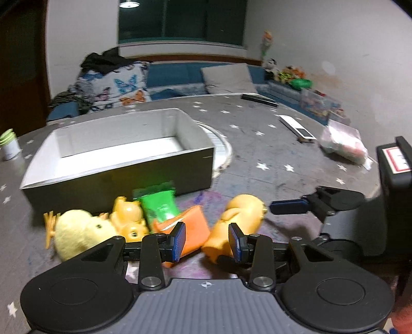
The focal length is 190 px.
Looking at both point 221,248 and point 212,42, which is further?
point 212,42

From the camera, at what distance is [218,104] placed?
0.653 metres

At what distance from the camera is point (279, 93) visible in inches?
83.99

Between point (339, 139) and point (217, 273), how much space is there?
1.392 ft

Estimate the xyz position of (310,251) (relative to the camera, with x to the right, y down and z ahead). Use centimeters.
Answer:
(5.1, 3.5, 8.1)

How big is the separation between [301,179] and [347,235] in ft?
0.767

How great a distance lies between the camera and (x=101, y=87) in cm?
131.4

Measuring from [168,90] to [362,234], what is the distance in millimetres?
2021

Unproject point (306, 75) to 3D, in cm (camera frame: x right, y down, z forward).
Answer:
(123.2, -132.1, 189.2)

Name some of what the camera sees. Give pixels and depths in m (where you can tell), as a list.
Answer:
- orange packet (196, 231): 0.200 m
- black remote (259, 99): 0.737 m
- green packet (159, 207): 0.226 m
- yellow toy (237, 218)
- open grey box (123, 156): 0.345 m
- white remote (295, 127): 0.512 m

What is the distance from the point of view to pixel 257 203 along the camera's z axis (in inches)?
8.60

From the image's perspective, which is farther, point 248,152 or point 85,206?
point 248,152

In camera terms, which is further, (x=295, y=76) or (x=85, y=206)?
(x=295, y=76)

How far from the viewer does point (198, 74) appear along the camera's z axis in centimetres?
192.2

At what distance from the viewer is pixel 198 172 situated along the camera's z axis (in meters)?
0.269

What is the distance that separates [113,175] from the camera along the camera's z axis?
21.0cm

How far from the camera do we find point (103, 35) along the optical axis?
127.4cm

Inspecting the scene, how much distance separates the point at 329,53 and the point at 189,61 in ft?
5.701
